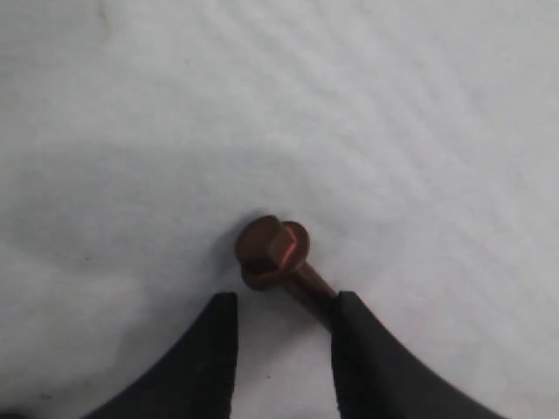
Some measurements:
Q: distance between the surface at (431, 367) and the rusty bolt at (272, 249)? 10.8 centimetres.
At what distance from the camera does the surface at (201, 128) appear? 10.4 centimetres.
Is the surface at (340, 217) nearer to the camera than the surface at (431, 367), or the other way round? The surface at (340, 217).
what depth is the rusty bolt at (272, 249) at 10.4 centimetres.
Of the surface at (386, 120) and the surface at (17, 36), which has the smaller depth? The surface at (17, 36).
In this picture, how far from the camera is the surface at (125, 175)? 10.2 centimetres.
